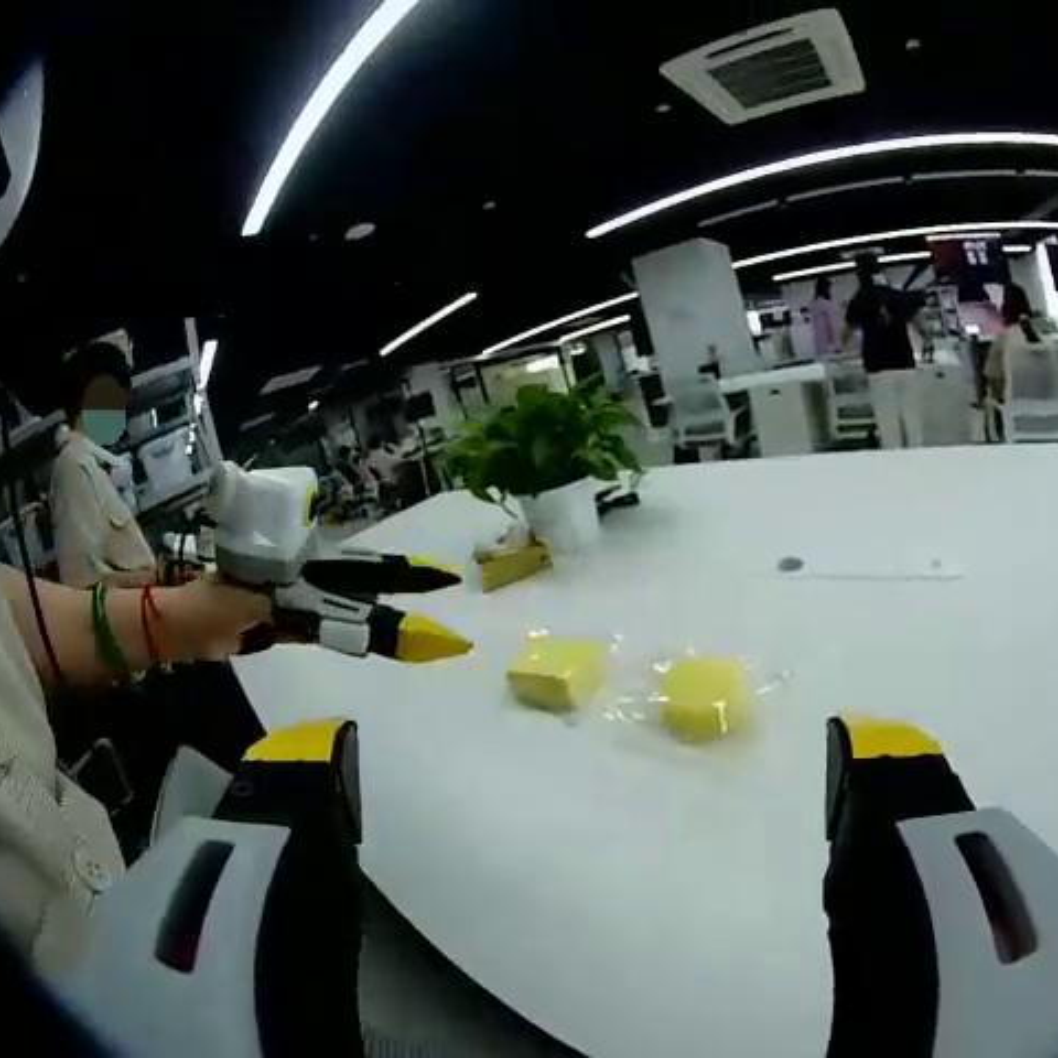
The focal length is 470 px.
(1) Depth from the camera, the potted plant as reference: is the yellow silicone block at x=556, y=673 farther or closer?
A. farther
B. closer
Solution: B
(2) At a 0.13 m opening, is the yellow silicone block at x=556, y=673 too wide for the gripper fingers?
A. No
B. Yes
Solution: A
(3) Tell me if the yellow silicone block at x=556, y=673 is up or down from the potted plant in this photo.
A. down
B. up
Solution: A
